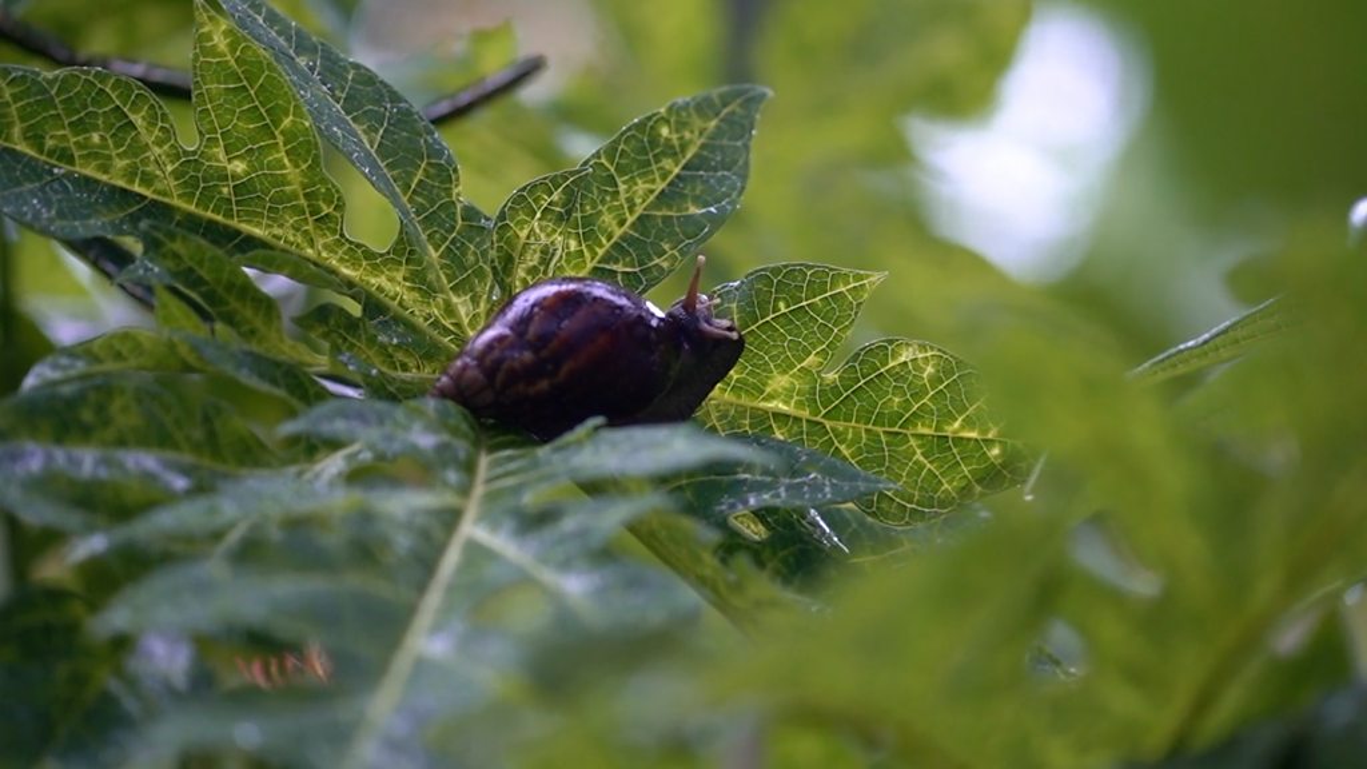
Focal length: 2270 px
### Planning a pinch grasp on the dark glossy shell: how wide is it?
3.2 cm

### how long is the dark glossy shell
7.1 cm

